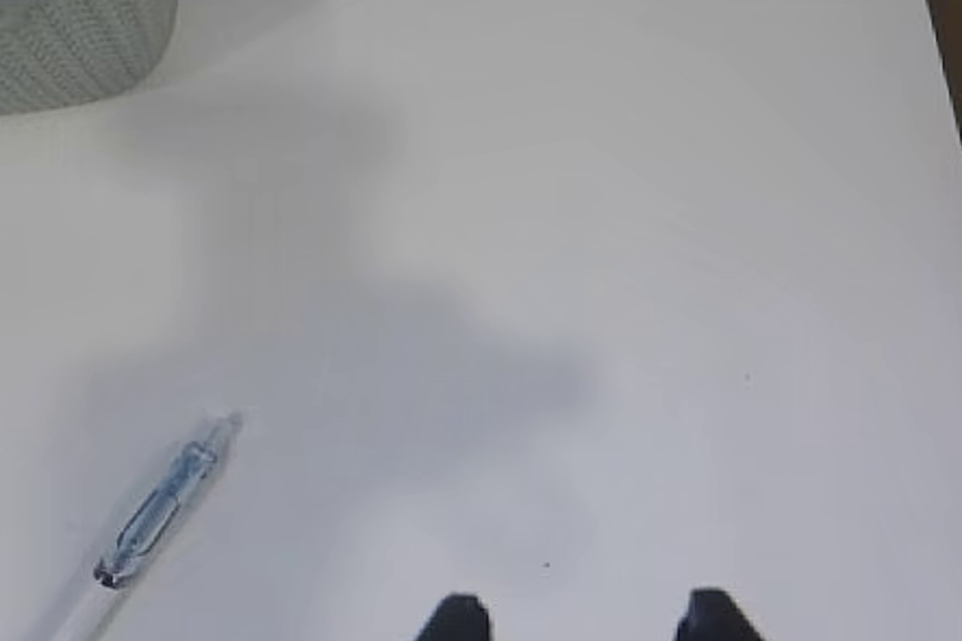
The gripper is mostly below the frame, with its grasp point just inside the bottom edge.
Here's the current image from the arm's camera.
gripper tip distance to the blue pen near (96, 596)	282 mm
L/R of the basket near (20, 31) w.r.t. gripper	left
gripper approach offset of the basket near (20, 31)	245 mm
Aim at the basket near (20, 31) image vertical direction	up
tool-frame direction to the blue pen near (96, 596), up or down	down
